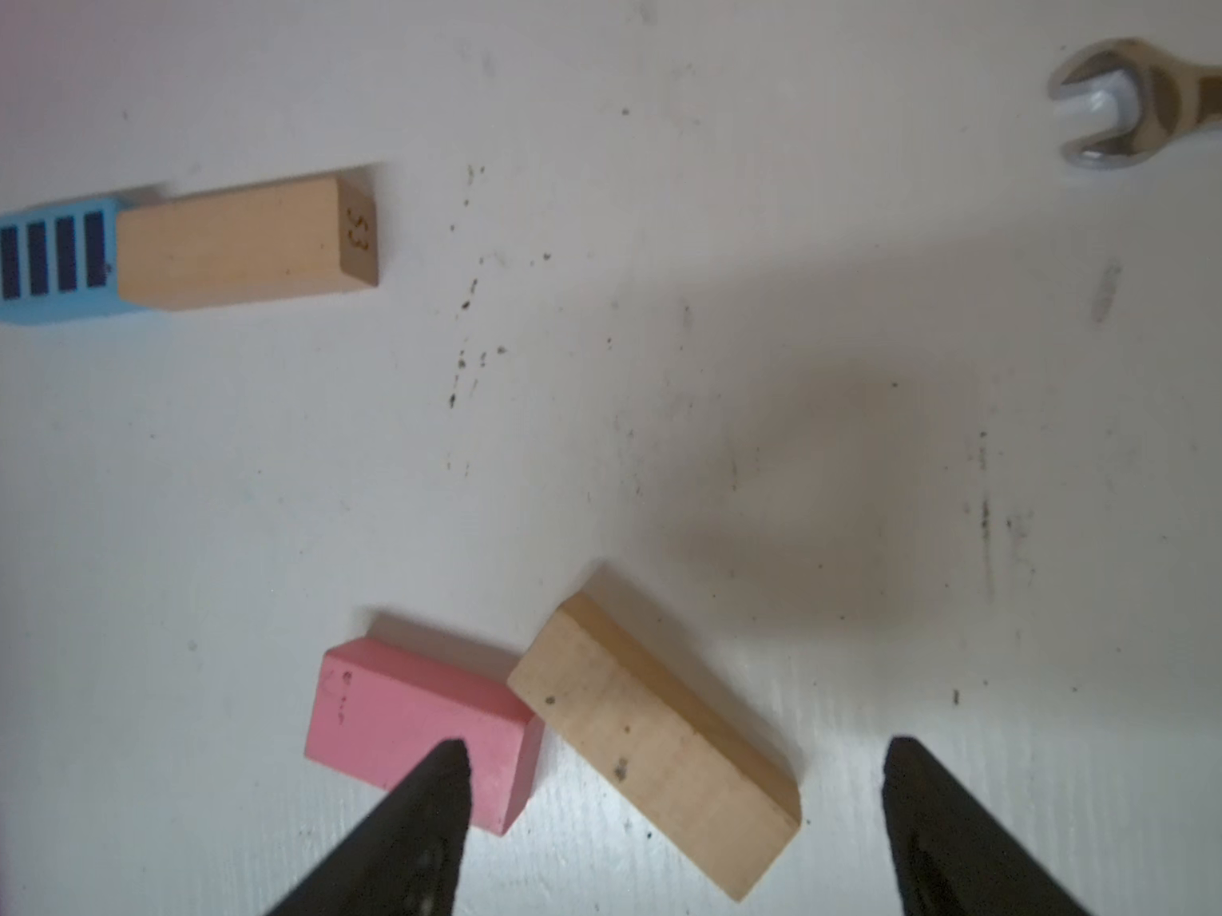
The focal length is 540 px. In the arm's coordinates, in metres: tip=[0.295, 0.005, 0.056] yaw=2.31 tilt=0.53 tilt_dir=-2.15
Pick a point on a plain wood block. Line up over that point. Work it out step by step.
Plain wood block: at (653, 747)
Going straight down, the gripper lands at: (694, 689)
Gap right in the picture ≈ -0.009 m
Gap up in the picture ≈ -0.012 m
Picture right, in the arm's axes = (cos(yaw), sin(yaw)) = (cos(2.31), sin(2.31)) = (-0.674, 0.739)
Picture up, in the arm's axes = (-sin(yaw), cos(yaw)) = (-0.739, -0.674)
Move = gap right × picture right + gap up × picture up = -0.009 × (-0.674, 0.739) + (-0.012) × (-0.739, -0.674) = (0.015, 0.001) m
Target = tip + move = (0.295, 0.005) + (0.015, 0.001) = (0.310, 0.006) m
Length of the move = √(0.015² + 0.001²) = 0.015 m
Lined up already (within 0.02 m)? 0.015 < 0.02, so yes
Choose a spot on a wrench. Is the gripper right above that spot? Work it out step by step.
Wrench: at (1218, 97)
Going straight down, the gripper lands at: (694, 689)
Gap right in the picture ≈ 0.121 m
Gap up in the picture ≈ 0.133 m
Picture right, in the arm's axes = (cos(yaw), sin(yaw)) = (cos(2.31), sin(2.31)) = (-0.674, 0.739)
Picture up, in the arm's axes = (-sin(yaw), cos(yaw)) = (-0.739, -0.674)
Move = gap right × picture right + gap up × picture up = 0.121 × (-0.674, 0.739) + 0.133 × (-0.739, -0.674) = (-0.180, 0.000) m
Target = tip + move = (0.295, 0.005) + (-0.180, 0.000) = (0.115, 0.005) m
Length of the move = √((-0.180)² + 0.000²) = 0.180 m
Lined up (within 0.02 m)? 0.180 ≥ 0.02, so no
